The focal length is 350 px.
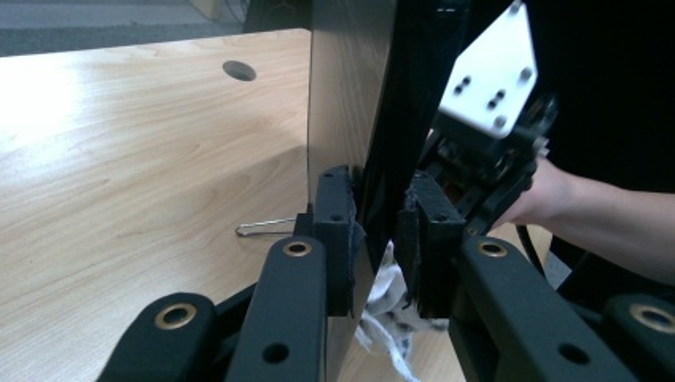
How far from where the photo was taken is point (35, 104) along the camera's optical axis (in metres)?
0.331

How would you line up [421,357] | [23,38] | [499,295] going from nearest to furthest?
1. [499,295]
2. [421,357]
3. [23,38]

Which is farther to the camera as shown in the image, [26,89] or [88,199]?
[26,89]

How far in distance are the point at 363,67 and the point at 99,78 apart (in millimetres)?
412

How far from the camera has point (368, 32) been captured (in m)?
0.087

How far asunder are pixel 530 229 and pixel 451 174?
1.281 feet

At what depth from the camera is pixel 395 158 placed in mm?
82

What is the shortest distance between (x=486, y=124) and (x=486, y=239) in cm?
12.9

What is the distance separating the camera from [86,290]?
249 mm

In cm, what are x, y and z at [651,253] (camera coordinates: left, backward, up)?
(-30.0, -32.7, -6.0)

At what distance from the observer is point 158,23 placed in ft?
5.431

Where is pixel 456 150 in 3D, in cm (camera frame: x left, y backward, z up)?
(-8.1, -23.5, 2.8)

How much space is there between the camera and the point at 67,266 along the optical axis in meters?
0.254

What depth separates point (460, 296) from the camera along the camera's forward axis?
77mm

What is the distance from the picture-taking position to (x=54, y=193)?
28.4 cm

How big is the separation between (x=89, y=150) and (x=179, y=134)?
8.5 cm

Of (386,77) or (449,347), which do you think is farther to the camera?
(449,347)
